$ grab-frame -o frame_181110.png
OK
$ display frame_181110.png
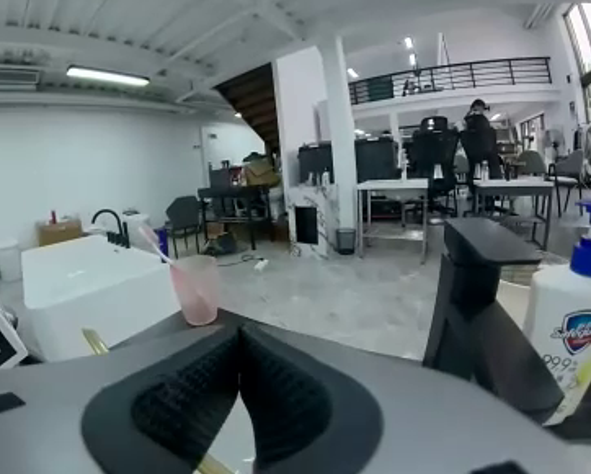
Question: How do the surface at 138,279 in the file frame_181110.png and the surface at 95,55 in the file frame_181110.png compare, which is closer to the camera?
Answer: The surface at 138,279 in the file frame_181110.png.

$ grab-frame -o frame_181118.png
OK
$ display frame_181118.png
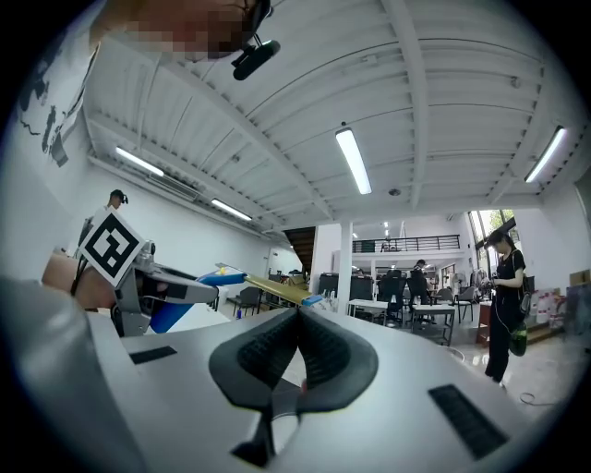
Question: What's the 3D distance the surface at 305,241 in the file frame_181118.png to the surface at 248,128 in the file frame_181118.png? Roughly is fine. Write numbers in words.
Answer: Thirteen feet.

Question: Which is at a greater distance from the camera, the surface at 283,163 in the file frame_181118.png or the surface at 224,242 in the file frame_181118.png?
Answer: The surface at 224,242 in the file frame_181118.png.

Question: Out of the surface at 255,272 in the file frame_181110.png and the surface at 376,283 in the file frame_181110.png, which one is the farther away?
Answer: The surface at 255,272 in the file frame_181110.png.

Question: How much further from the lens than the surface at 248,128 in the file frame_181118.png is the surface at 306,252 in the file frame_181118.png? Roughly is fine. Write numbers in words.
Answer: Thirteen feet.

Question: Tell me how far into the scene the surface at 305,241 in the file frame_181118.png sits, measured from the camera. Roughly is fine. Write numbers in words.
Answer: Sixteen feet.

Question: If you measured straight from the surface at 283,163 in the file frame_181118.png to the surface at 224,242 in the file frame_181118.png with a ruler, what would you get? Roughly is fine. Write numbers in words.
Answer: Thirteen feet.

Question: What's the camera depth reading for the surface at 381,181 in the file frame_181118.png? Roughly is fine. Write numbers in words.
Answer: Eight feet.

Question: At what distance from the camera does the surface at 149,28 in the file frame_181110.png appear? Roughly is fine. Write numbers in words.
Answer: Seven feet.

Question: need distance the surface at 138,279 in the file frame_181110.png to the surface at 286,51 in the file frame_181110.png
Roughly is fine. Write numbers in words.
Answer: Twelve feet.

